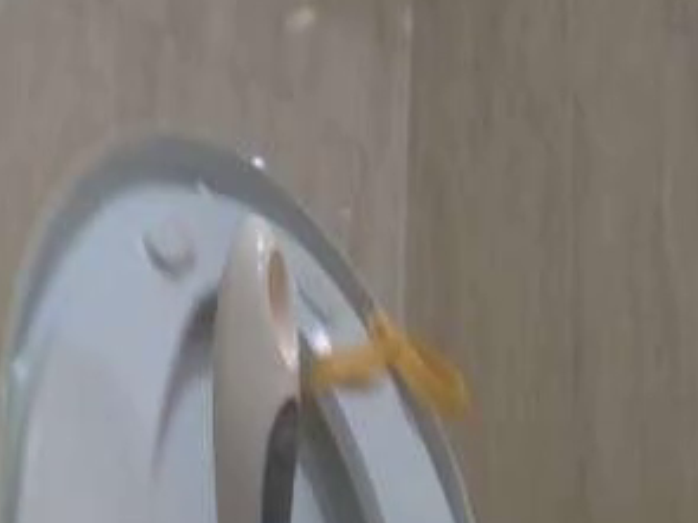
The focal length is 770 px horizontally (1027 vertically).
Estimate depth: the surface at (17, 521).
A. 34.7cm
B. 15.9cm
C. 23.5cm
A.
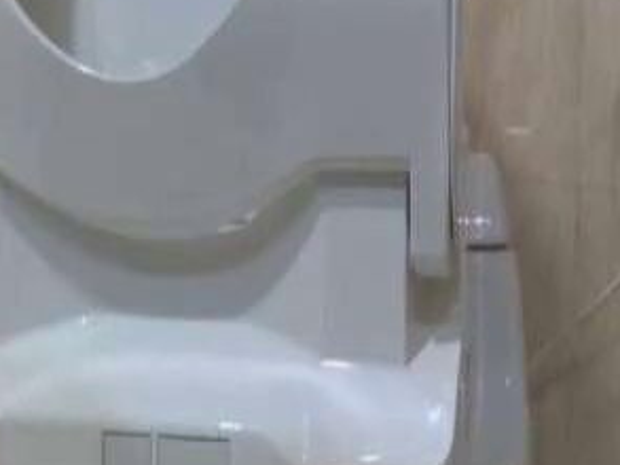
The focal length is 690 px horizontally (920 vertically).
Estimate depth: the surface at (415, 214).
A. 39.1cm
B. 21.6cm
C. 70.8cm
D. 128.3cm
A.
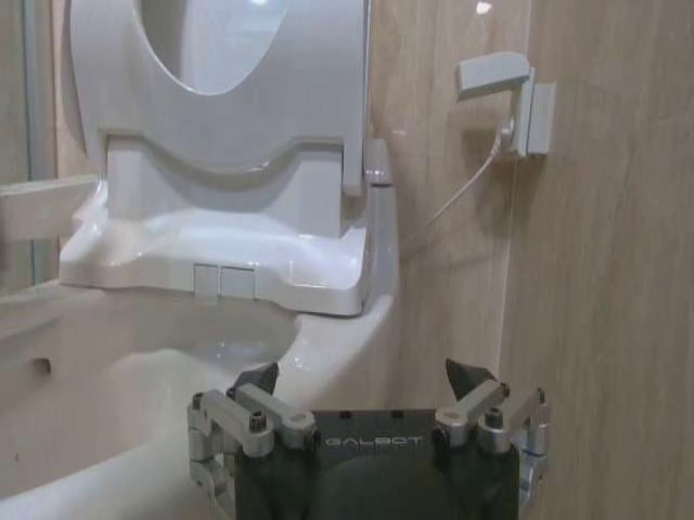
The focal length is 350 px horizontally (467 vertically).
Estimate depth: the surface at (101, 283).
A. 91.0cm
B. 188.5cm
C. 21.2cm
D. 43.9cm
D.
